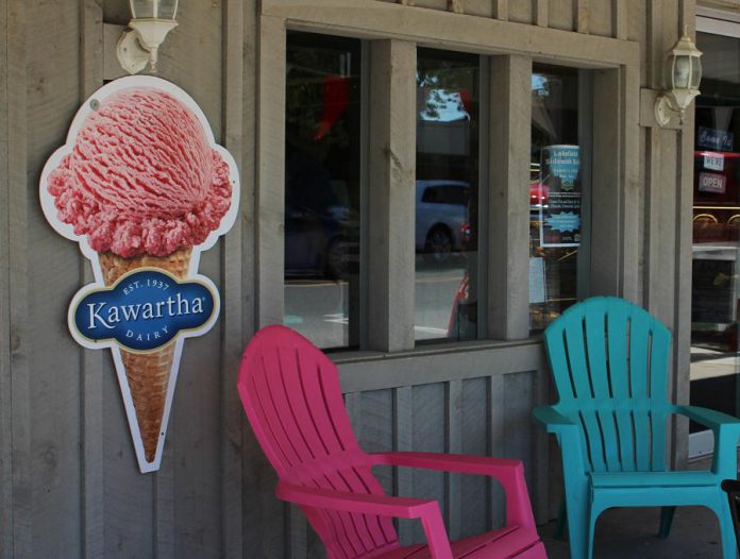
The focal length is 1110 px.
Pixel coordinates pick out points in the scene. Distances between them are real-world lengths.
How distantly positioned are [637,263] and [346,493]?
2.38m

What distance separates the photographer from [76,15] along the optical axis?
10.7 feet

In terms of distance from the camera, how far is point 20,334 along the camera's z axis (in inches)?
125

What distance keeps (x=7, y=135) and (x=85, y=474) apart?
1037 millimetres

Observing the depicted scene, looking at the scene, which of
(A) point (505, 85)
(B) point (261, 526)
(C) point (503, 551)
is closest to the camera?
(C) point (503, 551)

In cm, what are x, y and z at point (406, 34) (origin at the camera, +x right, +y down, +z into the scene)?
(14, -90, 408)

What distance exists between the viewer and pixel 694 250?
18.3 ft

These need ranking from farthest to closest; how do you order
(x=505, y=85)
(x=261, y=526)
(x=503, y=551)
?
(x=505, y=85) → (x=261, y=526) → (x=503, y=551)

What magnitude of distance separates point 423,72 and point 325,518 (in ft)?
6.45

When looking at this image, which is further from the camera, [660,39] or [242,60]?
[660,39]

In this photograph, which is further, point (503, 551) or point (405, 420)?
point (405, 420)

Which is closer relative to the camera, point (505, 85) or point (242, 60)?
point (242, 60)

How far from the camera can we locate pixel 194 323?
356 cm

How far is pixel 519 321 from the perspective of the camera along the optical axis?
15.0 feet

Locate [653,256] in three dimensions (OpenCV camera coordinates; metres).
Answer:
(1.28, -0.10, 5.00)

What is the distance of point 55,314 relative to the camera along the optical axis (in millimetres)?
3270

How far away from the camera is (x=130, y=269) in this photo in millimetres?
3414

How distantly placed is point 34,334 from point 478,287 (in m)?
2.02

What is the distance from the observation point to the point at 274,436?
10.9 ft

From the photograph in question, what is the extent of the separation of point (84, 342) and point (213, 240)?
1.80ft

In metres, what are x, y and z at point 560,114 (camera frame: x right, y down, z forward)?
(0.85, -0.73, 4.90)

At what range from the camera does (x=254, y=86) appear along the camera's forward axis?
3.70 m

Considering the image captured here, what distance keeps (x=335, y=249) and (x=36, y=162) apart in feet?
4.29
